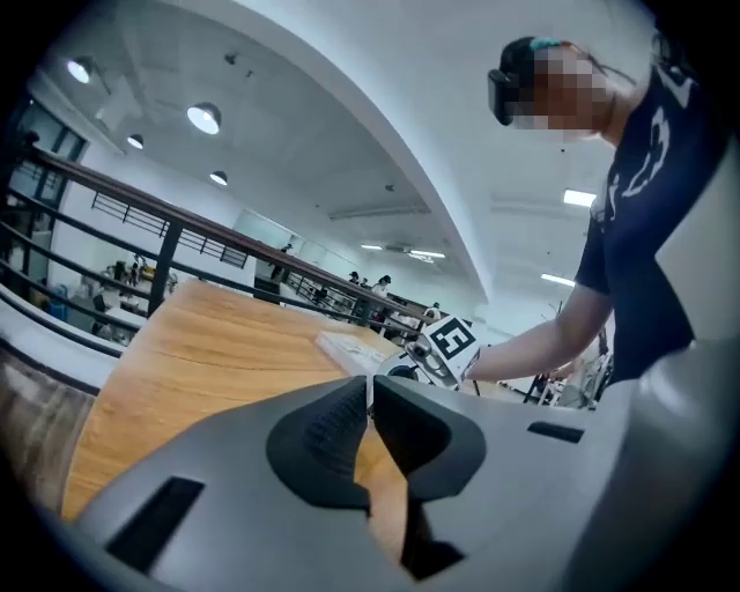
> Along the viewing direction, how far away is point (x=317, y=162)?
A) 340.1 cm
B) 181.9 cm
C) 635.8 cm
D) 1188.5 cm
A)
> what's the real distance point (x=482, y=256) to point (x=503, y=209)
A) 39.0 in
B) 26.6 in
A)
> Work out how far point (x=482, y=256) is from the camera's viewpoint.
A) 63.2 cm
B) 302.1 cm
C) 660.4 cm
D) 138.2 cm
B)
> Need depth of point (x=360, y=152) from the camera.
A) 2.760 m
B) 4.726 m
A)
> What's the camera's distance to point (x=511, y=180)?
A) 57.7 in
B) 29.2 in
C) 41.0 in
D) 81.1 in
D)
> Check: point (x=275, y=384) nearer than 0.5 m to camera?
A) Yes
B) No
A)
